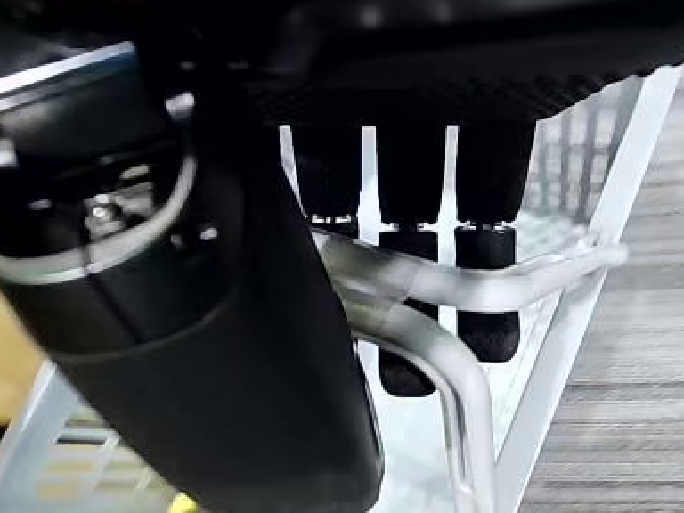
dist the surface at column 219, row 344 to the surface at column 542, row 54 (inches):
1.8
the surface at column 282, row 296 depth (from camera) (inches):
2.6
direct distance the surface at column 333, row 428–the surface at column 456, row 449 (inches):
1.7
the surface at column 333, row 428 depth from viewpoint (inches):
3.1
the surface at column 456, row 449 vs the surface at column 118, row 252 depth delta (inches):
2.2
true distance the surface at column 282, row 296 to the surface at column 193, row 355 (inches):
0.5
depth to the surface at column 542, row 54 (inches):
2.2
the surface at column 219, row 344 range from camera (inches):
2.4
